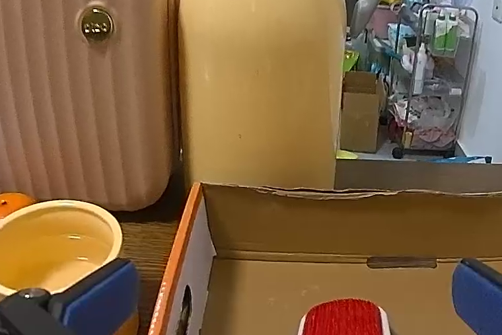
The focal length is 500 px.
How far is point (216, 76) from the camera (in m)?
0.367
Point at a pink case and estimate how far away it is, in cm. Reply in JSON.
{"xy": [22, 71], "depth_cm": 34.2}
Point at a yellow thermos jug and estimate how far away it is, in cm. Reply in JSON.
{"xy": [263, 32], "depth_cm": 35.1}
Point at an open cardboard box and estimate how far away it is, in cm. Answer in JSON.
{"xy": [385, 223], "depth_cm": 37.1}
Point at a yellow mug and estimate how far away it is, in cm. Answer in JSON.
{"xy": [51, 263], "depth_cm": 30.7}
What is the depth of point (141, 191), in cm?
40.1
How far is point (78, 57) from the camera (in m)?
0.342
